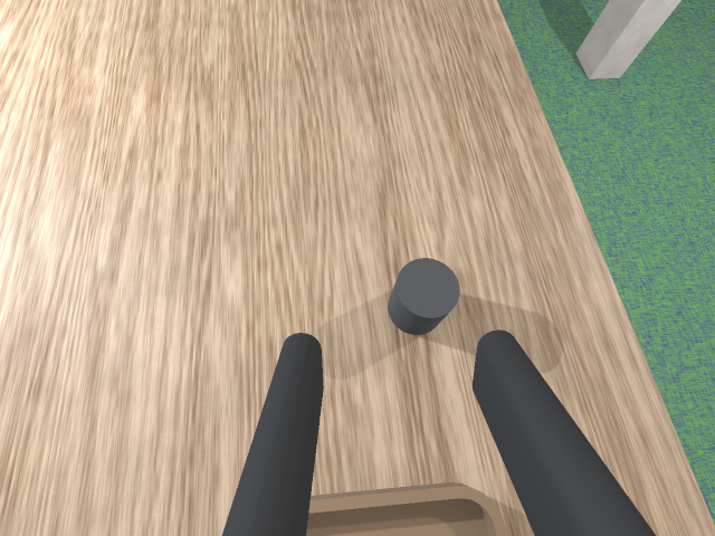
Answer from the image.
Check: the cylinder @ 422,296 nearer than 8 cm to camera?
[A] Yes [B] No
B
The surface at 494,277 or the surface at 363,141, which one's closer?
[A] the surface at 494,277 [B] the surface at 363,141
A
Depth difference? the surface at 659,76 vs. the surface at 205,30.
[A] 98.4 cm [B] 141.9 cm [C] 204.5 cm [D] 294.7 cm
A
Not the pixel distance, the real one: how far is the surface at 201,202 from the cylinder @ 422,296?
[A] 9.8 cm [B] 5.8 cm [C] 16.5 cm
C
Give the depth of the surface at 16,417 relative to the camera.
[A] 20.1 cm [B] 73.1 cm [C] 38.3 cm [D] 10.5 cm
A
